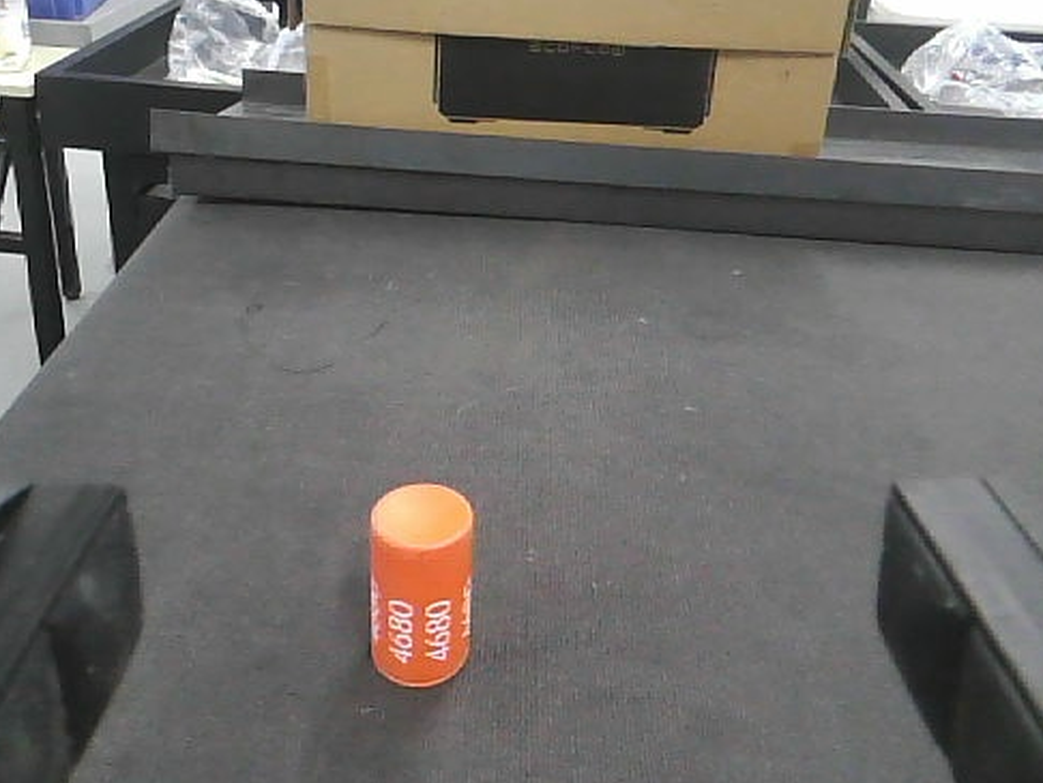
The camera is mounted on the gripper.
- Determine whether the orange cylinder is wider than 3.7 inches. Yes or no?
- no
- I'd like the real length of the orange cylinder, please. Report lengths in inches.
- 3.5 inches
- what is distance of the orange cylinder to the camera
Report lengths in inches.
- 17.2 inches
